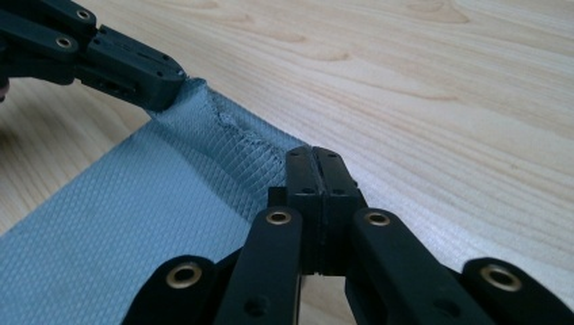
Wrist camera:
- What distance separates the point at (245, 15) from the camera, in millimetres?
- 215 mm.
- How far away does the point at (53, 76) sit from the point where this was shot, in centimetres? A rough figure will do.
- 12 cm.
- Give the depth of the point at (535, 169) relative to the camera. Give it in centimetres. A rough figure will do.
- 13 cm.
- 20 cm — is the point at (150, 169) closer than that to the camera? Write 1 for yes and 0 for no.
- 1
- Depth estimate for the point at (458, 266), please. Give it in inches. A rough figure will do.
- 4 in.
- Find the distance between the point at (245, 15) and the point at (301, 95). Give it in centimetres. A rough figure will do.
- 9 cm.
